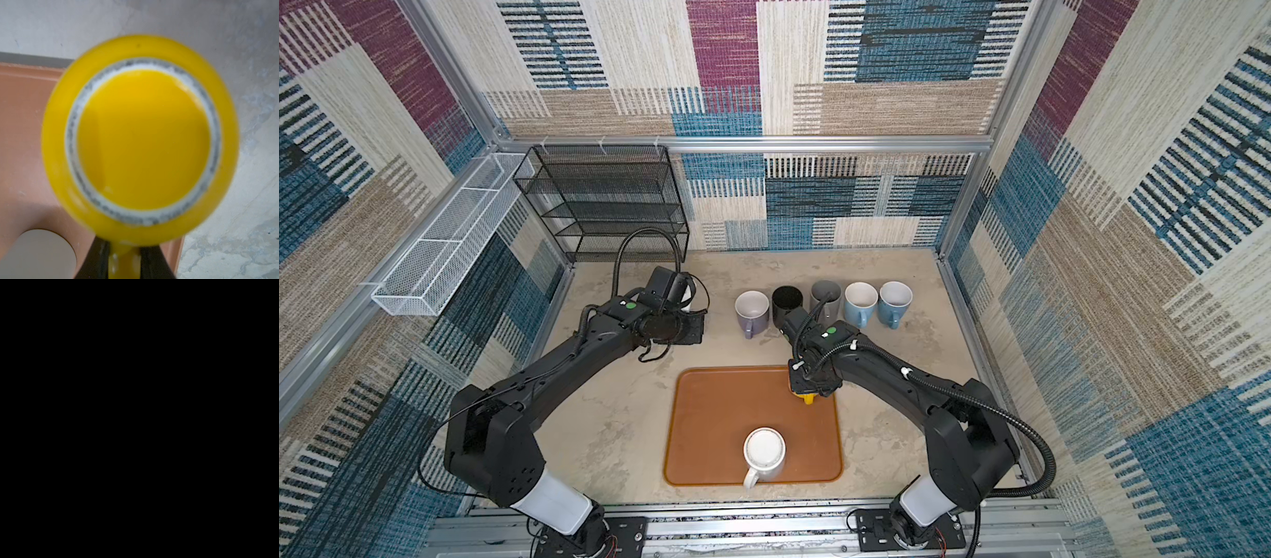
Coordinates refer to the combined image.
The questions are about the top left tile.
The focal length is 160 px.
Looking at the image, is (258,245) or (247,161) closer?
(247,161)

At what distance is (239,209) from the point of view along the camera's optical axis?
0.614ft

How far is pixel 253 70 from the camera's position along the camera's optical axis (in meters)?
0.152

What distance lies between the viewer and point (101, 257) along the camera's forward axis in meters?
0.059

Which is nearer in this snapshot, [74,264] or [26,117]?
[26,117]

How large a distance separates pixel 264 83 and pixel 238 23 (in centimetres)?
5.6

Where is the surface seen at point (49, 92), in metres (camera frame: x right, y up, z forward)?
(-0.089, 0.043, 0.146)

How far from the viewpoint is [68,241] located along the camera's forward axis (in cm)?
18.9

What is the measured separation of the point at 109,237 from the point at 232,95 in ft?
0.512

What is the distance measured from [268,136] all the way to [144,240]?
0.166 m

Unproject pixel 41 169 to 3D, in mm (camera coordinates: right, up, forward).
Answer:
(-110, -32, 165)

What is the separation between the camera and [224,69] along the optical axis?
0.150 metres

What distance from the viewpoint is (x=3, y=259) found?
15.2 cm

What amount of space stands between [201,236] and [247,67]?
0.576 ft

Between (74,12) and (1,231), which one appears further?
(1,231)

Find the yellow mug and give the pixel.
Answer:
(140, 135)

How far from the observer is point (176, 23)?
0.457ft

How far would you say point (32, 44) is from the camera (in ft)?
0.453
